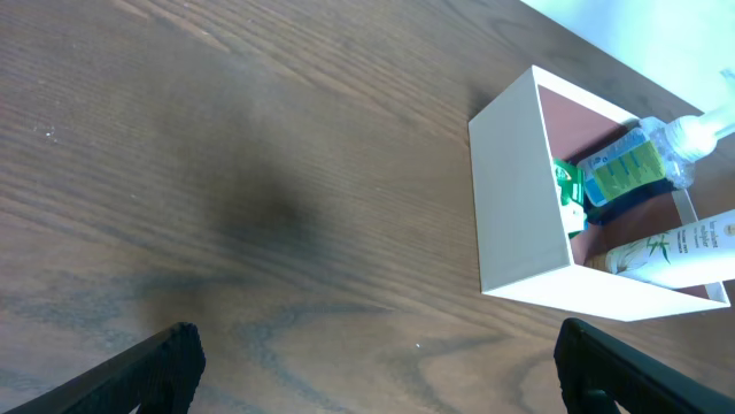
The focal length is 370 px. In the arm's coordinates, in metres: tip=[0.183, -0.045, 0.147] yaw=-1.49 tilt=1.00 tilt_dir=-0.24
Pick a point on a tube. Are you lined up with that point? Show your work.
Tube: at (682, 258)
Where the gripper would land if lowered straight down: (251, 370)
Gap right in the image ≈ 0.312 m
Gap up in the image ≈ 0.089 m
Image right, in the arm's axes = (cos(yaw), sin(yaw)) = (cos(-1.49), sin(-1.49)) = (0.081, -0.997)
Image up, in the arm's axes = (-sin(yaw), cos(yaw)) = (0.997, 0.081)
Move = gap right × image right + gap up × image up = 0.312 × (0.081, -0.997) + 0.089 × (0.997, 0.081) = (0.114, -0.304) m
Goal = tip + move = (0.183, -0.045) + (0.114, -0.304) = (0.297, -0.349) m
Length of the move = √(0.114² + (-0.304)²) = 0.325 m
Lined up (within 0.02 m)? 0.325 ≥ 0.02, so no
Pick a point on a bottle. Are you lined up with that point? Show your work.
Bottle: at (641, 167)
Where the gripper would land if lowered straight down: (251, 370)
Gap right in the image ≈ 0.324 m
Gap up in the image ≈ 0.185 m
Image right, in the arm's axes = (cos(yaw), sin(yaw)) = (cos(-1.49), sin(-1.49)) = (0.081, -0.997)
Image up, in the arm's axes = (-sin(yaw), cos(yaw)) = (0.997, 0.081)
Move = gap right × image right + gap up × image up = 0.324 × (0.081, -0.997) + 0.185 × (0.997, 0.081) = (0.211, -0.308) m
Goal = tip + move = (0.183, -0.045) + (0.211, -0.308) = (0.394, -0.353) m
Length of the move = √(0.211² + (-0.308)²) = 0.373 m
Lined up (within 0.02 m)? 0.373 ≥ 0.02, so no
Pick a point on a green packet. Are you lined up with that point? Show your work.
Green packet: at (570, 174)
Where the gripper would land if lowered straight down: (251, 370)
Gap right in the image ≈ 0.286 m
Gap up in the image ≈ 0.194 m
Image right, in the arm's axes = (cos(yaw), sin(yaw)) = (cos(-1.49), sin(-1.49)) = (0.081, -0.997)
Image up, in the arm's axes = (-sin(yaw), cos(yaw)) = (0.997, 0.081)
Move = gap right × image right + gap up × image up = 0.286 × (0.081, -0.997) + 0.194 × (0.997, 0.081) = (0.217, -0.269) m
Goal = tip + move = (0.183, -0.045) + (0.217, -0.269) = (0.400, -0.314) m
Length of the move = √(0.217² + (-0.269)²) = 0.346 m
Lined up (within 0.02 m)? 0.346 ≥ 0.02, so no
